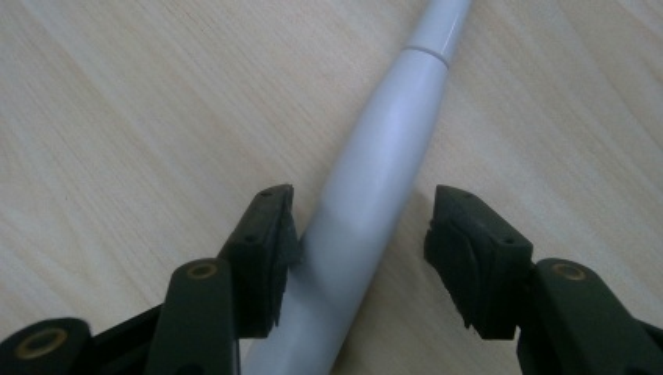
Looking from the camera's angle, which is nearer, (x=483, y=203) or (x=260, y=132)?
(x=483, y=203)

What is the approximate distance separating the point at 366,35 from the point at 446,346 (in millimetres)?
112

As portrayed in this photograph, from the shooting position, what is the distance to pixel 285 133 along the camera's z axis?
0.120 meters

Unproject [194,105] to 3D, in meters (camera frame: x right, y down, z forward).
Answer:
(-0.049, -0.029, 0.122)

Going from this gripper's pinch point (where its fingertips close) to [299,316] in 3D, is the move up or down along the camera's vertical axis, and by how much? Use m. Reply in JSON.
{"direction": "down", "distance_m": 0.028}

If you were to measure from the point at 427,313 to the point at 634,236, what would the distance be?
74 millimetres

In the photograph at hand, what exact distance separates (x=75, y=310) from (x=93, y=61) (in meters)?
0.091

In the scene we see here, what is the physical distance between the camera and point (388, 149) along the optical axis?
10.4 centimetres

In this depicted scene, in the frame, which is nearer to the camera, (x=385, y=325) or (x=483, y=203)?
(x=483, y=203)

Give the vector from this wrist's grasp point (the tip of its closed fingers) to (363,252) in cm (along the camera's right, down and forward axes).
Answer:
(0.1, 1.3, -0.8)

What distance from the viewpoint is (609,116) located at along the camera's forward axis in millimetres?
115

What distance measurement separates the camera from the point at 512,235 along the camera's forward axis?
7.0 centimetres

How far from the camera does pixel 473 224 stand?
76 mm

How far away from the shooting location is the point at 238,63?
0.122 m

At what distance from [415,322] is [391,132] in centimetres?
6.6

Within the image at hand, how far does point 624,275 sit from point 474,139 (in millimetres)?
68

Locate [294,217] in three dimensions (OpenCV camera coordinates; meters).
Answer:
(-0.013, 0.011, 0.119)

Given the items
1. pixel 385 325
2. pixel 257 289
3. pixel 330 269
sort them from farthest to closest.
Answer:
pixel 385 325, pixel 330 269, pixel 257 289

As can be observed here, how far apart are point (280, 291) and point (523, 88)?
105 mm

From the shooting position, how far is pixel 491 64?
0.385ft

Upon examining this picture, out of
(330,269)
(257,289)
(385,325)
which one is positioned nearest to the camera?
(257,289)

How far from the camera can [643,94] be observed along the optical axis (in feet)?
0.376

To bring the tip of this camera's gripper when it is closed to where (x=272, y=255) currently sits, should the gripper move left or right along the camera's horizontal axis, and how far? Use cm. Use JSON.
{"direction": "left", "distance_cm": 2.1}

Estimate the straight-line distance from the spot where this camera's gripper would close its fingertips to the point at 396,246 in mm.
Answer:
20

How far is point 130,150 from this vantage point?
4.84 inches

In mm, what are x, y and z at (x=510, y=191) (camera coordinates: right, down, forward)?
(62, 1, 116)
